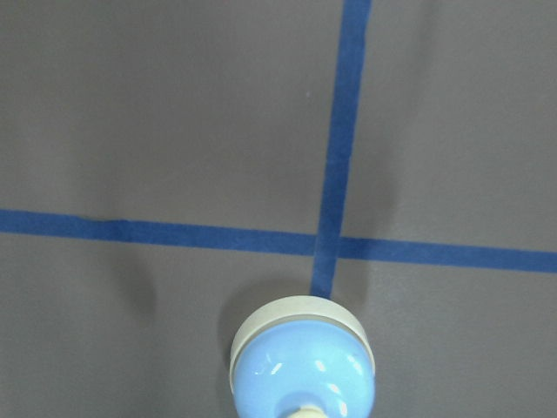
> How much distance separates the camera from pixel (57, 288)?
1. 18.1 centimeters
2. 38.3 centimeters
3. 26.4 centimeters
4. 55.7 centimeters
1
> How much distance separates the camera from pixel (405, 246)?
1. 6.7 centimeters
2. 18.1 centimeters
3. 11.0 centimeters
2
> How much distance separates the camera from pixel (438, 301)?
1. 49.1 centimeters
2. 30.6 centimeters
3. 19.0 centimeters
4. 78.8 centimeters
3
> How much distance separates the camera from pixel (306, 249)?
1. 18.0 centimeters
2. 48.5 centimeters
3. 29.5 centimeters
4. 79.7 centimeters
1
